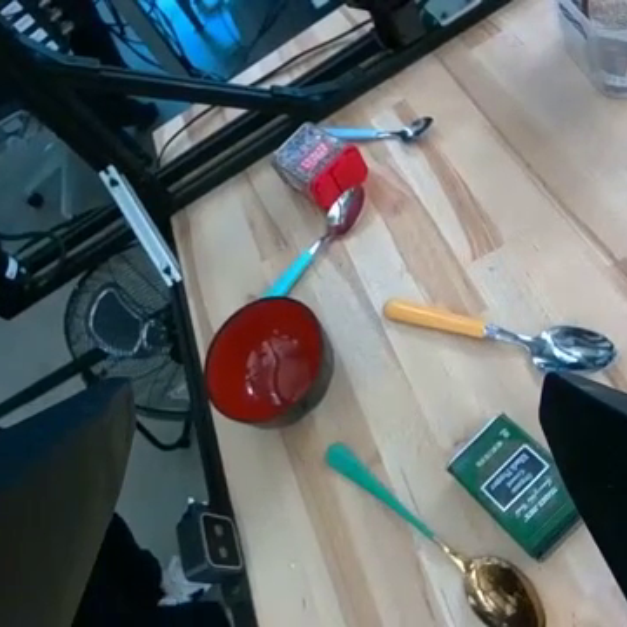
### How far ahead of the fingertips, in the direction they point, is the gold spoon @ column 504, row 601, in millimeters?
172

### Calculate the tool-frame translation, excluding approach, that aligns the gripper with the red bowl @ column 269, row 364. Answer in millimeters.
left 36 / down 168

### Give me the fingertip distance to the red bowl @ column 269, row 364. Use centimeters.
40

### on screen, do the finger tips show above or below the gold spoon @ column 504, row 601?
above

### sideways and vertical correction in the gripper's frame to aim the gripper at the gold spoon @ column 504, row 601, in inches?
right 5 / down 10

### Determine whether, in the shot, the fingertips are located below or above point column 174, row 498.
above

